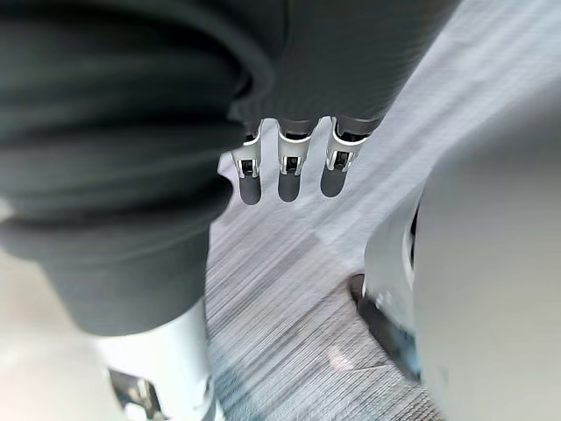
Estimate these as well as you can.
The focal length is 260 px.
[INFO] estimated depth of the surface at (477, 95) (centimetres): 55.4
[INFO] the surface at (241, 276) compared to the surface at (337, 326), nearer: surface at (337, 326)
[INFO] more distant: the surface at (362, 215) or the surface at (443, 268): surface at (362, 215)
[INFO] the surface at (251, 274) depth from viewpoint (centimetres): 61.8
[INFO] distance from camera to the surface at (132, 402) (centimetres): 10.8
